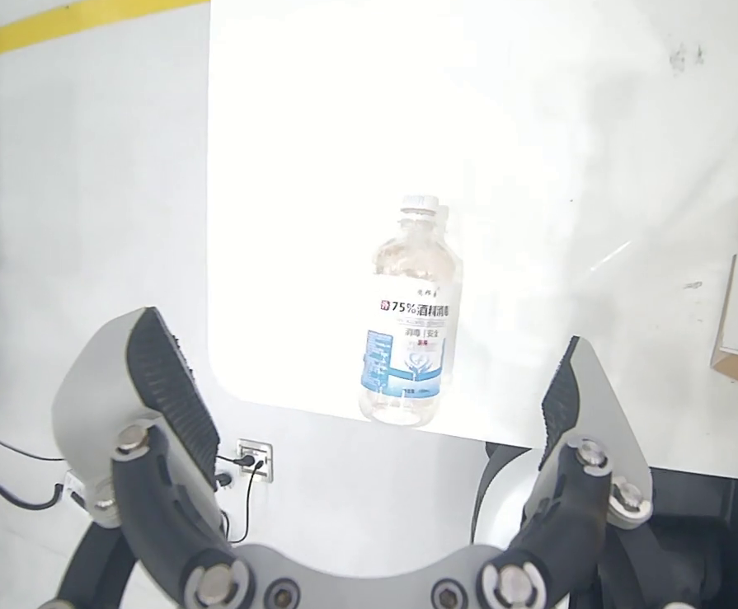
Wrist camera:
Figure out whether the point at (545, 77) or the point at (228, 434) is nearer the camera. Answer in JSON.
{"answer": "point at (545, 77)"}
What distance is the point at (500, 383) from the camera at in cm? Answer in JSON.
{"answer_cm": 33.6}
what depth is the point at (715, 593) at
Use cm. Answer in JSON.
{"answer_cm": 60.4}
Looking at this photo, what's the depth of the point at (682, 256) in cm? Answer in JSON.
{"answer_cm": 29.1}
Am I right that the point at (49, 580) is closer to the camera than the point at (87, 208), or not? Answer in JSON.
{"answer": false}
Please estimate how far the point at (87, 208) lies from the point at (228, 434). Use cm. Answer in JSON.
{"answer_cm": 83.0}
